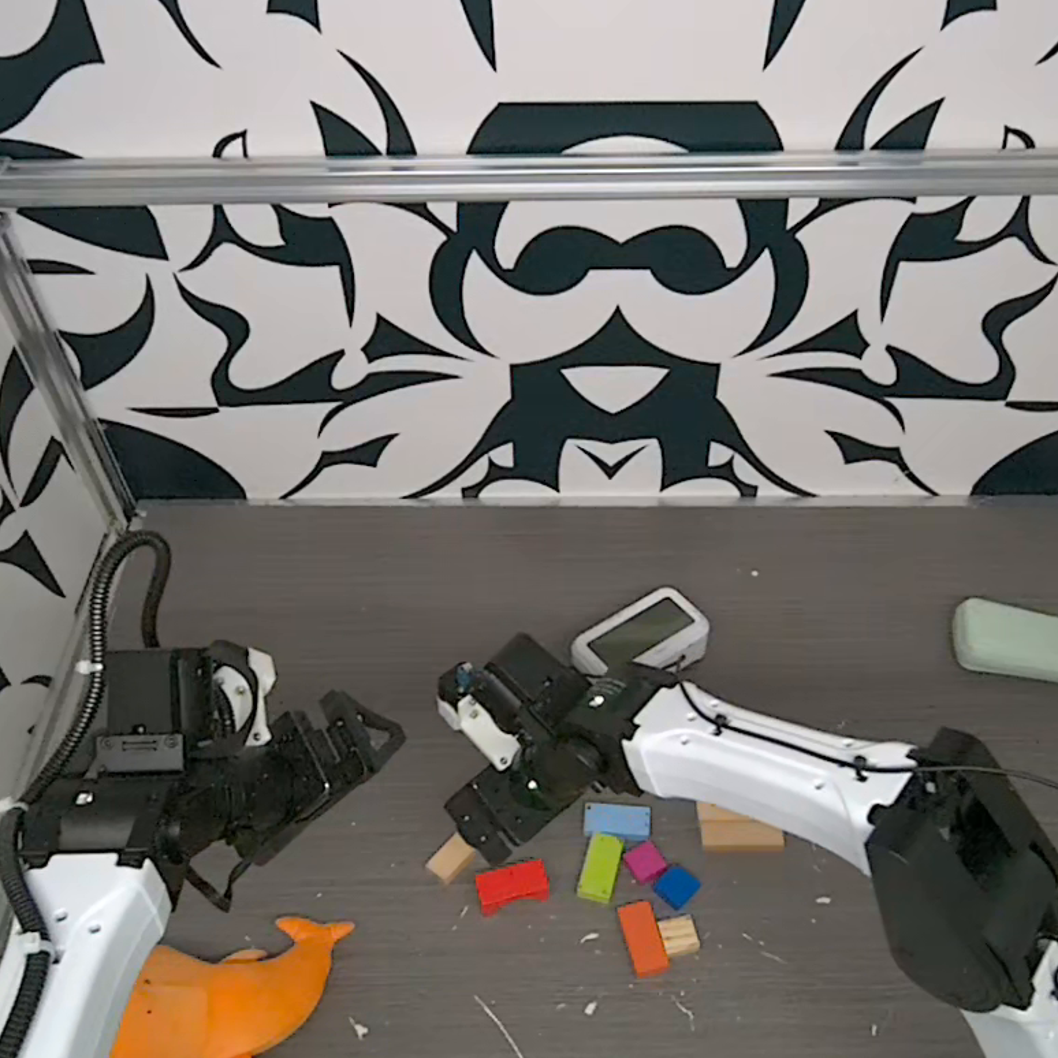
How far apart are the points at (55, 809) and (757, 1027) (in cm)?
57.8
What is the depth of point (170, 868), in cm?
55.9
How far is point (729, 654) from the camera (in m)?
1.091
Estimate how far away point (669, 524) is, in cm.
126.6
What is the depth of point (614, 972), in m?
0.878
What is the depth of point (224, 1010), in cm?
80.2
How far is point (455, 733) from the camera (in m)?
0.859
